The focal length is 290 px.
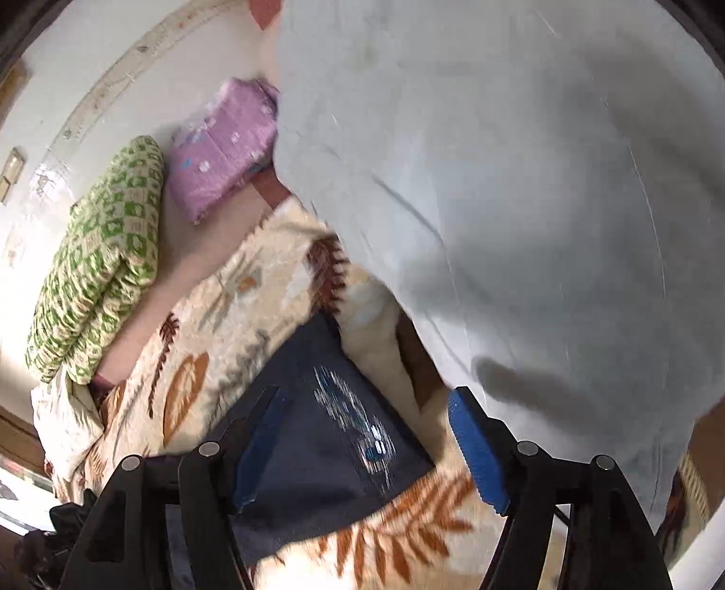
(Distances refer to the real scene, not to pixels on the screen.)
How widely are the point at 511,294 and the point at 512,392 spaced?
0.160ft

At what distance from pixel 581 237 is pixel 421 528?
198 mm

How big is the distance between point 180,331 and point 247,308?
21.3cm

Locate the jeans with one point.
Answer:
(319,427)

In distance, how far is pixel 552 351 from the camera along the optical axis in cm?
9.8

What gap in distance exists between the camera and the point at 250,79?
0.52m

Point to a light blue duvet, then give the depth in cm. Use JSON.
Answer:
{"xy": [522, 175], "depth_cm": 9.3}

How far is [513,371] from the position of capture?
11.8 centimetres

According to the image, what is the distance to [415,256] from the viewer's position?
0.16m

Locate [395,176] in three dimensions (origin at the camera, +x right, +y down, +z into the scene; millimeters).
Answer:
(20, -71, 164)

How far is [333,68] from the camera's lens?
20.3 cm

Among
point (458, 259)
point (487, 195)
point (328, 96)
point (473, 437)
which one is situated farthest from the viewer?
point (328, 96)

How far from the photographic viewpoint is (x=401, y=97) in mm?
145

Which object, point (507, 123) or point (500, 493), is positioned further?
point (507, 123)

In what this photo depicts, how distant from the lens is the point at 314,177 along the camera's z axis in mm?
284

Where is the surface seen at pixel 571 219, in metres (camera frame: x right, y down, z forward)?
(0.072, -0.027, 0.080)

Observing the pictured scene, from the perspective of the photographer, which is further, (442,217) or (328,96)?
(328,96)

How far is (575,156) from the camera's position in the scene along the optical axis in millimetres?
71

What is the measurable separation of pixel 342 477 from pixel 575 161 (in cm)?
23.1
